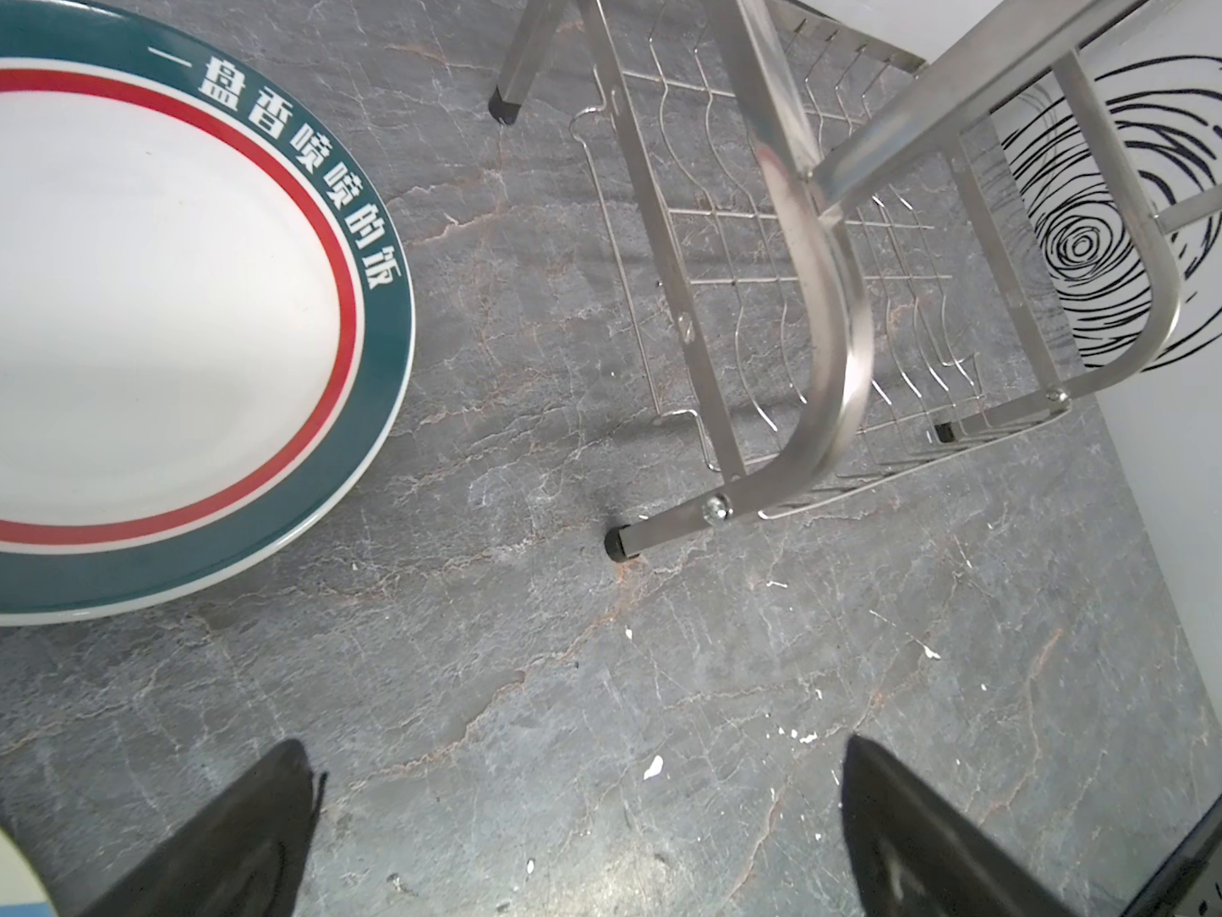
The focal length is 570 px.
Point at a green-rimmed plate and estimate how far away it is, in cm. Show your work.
Location: (64, 302)
Edge pixels: (95, 4), (95, 617)
Span in the image = 617 - 4 = 613 px
Physical span ~ 20.1 cm
Depth = focal length * physical span / span in the image = 570 * 20.1 / 613 = 18.7 cm
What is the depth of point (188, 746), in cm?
17.9
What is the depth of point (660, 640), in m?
0.271
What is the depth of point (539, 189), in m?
0.310
